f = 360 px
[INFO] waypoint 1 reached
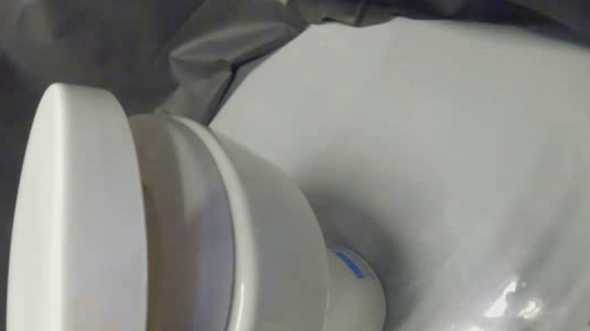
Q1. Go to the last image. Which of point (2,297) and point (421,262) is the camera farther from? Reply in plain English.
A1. I think point (2,297).

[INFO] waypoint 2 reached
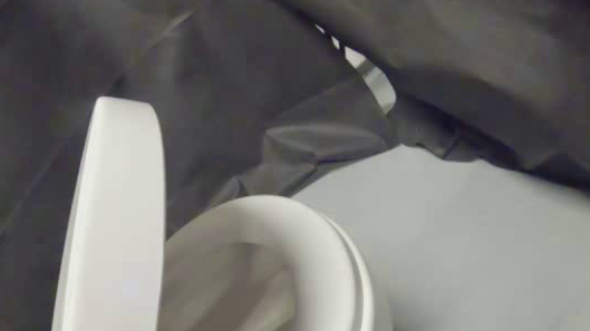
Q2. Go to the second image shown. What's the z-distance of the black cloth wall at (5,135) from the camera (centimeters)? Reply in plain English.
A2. It's 65.8 cm away.

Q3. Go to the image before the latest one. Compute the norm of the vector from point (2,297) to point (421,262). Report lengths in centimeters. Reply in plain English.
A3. Looks like 109.1 cm.

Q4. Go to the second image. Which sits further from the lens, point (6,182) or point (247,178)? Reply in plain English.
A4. The farther one is point (247,178).

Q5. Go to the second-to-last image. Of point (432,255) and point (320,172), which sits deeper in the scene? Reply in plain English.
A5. Point (320,172).

